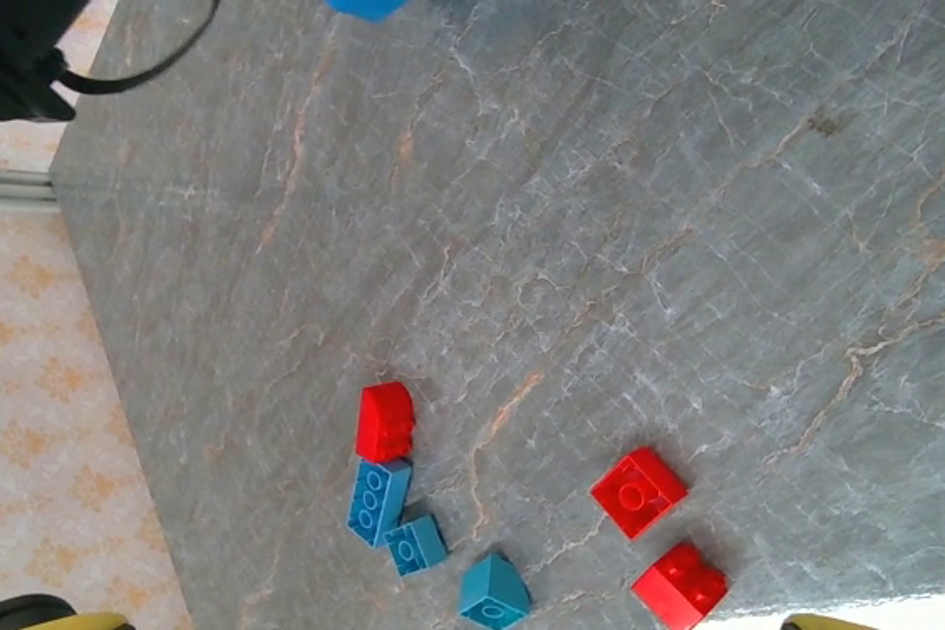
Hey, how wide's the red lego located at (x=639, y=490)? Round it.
4cm.

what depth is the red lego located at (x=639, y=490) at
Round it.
31cm.

